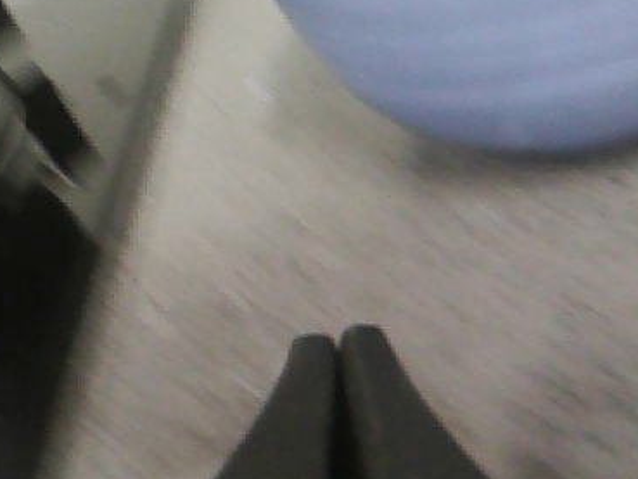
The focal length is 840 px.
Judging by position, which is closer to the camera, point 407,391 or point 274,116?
point 407,391

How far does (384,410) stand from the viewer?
0.301 ft

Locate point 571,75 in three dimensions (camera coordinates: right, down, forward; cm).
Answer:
(5.1, -3.3, 16.8)

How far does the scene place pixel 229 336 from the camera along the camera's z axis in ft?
0.68

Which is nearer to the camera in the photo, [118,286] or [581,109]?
[581,109]

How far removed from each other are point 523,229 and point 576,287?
24 millimetres

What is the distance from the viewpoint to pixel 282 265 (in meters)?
0.22

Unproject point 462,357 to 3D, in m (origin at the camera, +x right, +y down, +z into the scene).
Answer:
(0.030, 0.024, 0.179)

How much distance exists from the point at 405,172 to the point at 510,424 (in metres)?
0.09

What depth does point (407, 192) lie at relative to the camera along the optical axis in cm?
22.8

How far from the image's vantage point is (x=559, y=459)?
15.4 centimetres

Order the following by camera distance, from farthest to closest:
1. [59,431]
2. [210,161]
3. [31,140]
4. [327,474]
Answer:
[31,140] > [210,161] > [59,431] > [327,474]

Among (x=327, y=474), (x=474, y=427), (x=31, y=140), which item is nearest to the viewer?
(x=327, y=474)

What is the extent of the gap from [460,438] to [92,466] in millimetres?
82

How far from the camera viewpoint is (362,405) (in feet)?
0.31

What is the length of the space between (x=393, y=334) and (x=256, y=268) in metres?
0.05

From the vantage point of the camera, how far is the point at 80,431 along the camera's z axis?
20.2 centimetres

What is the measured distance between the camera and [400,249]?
0.21 meters

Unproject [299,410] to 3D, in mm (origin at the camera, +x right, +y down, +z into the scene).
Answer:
(-2, 18, 93)

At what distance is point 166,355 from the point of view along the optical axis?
21.1cm

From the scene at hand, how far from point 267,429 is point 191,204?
0.18m

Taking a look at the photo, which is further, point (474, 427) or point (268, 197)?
point (268, 197)
